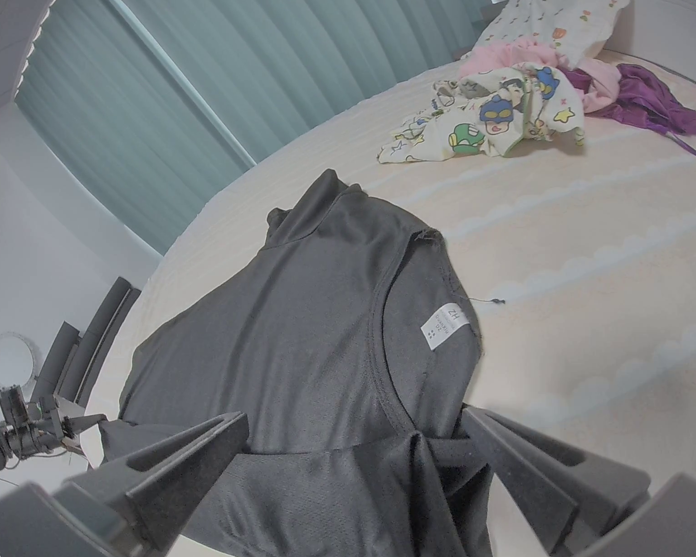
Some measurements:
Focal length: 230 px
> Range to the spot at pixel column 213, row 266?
45.9cm
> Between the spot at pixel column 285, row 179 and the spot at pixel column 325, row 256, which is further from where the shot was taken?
The spot at pixel column 285, row 179
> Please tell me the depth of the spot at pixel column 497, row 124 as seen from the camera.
21.5cm
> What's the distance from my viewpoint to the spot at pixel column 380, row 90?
118.9cm
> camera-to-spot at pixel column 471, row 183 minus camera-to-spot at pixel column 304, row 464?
11.2cm
